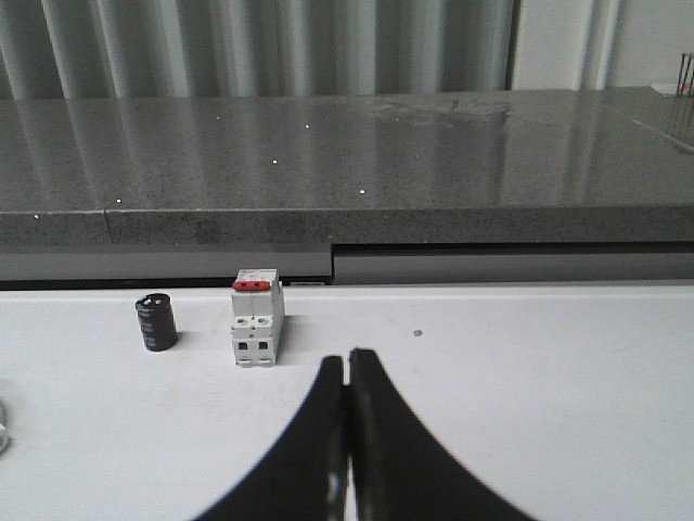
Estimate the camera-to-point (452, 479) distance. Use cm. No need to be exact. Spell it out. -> seven centimetres
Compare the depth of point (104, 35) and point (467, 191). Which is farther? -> point (104, 35)
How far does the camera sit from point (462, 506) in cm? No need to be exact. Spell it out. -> six centimetres
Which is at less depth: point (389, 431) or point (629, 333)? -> point (389, 431)
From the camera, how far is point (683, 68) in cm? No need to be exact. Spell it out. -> one hundred one centimetres
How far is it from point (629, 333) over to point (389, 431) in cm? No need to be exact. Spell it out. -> fifty centimetres
